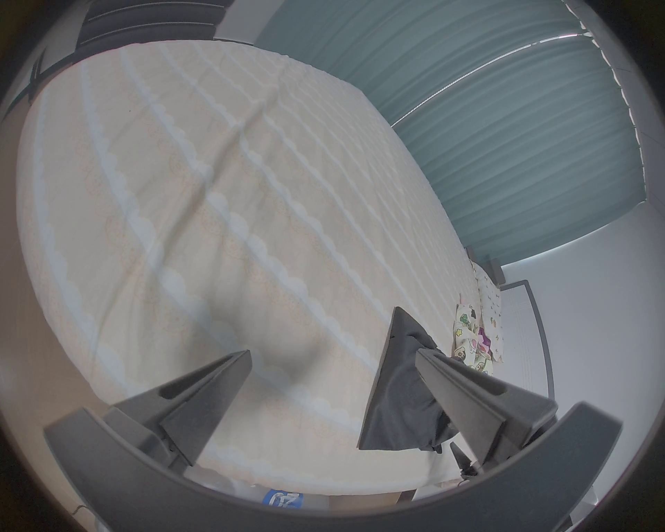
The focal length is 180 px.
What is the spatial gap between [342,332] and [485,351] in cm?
56.0

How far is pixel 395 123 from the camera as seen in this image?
3.666 ft

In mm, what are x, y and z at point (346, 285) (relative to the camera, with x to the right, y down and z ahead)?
(19, 23, 219)

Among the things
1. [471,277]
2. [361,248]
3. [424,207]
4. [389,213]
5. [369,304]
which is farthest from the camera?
[471,277]

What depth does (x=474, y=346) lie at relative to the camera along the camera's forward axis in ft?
1.317

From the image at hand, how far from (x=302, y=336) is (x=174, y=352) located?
0.344 ft

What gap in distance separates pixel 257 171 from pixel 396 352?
287 mm

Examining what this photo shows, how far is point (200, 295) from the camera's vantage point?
11.2 cm

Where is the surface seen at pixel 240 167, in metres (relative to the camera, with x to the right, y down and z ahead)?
(-0.096, -0.105, 0.165)

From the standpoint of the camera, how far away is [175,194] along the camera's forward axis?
112 millimetres

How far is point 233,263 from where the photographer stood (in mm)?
137

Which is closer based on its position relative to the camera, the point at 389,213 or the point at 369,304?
the point at 369,304

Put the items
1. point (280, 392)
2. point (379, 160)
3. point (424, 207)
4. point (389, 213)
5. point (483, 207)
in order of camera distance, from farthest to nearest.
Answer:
point (483, 207) → point (424, 207) → point (379, 160) → point (389, 213) → point (280, 392)

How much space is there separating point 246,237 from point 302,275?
6.6 cm

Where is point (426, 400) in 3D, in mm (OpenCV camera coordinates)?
(167, 236, 248)

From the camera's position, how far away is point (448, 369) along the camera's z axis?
0.062 m

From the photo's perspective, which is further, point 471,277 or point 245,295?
point 471,277

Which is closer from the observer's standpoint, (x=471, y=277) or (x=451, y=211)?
(x=471, y=277)

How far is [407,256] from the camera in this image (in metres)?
0.373

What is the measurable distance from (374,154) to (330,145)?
21.1cm

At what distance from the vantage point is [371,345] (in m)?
0.216

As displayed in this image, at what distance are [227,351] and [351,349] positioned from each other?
13.1 cm

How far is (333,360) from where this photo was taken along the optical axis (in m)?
0.171
